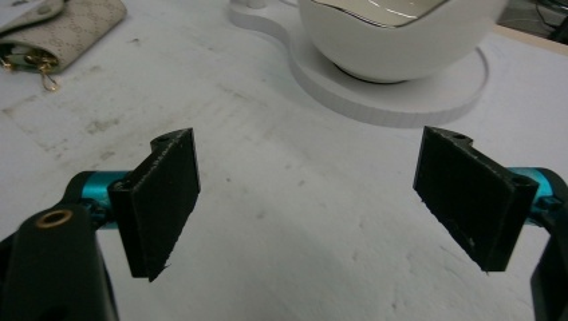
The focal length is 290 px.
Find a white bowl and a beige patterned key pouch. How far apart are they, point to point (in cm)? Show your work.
White bowl: pixel (391, 40), depth ≈ 16.6 cm
Beige patterned key pouch: pixel (50, 35), depth ≈ 23.4 cm
Offset across the image ≈ 25.3 cm
Depth offset = 23.4 - 16.6 = 6.8 cm
Total distance = √(offset across the image² + depth offset²) = √(25.3² + 6.8²) = 26.2 cm
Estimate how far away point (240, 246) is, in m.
0.15
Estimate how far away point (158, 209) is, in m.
0.08
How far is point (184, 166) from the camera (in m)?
0.10
